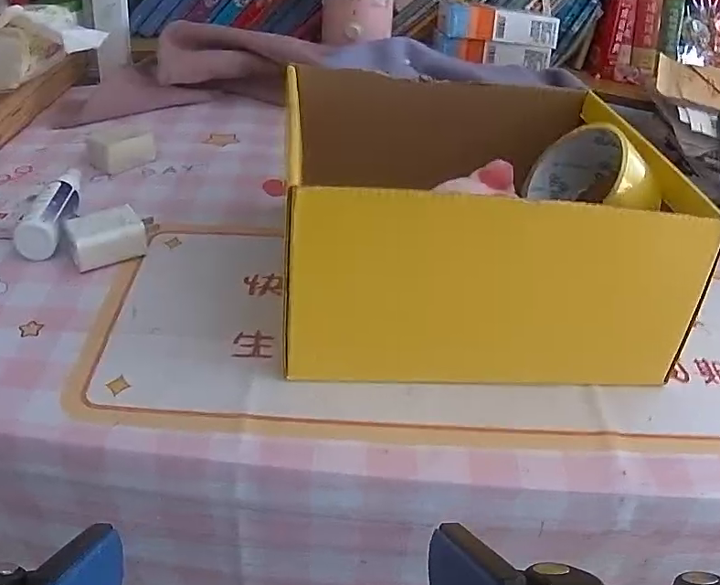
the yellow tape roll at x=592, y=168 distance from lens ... 44.3cm.
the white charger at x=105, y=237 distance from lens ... 45.1cm.
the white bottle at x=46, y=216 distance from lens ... 45.6cm.
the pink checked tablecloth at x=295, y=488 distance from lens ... 33.2cm.
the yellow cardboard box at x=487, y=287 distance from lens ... 35.0cm.
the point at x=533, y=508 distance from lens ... 33.7cm.
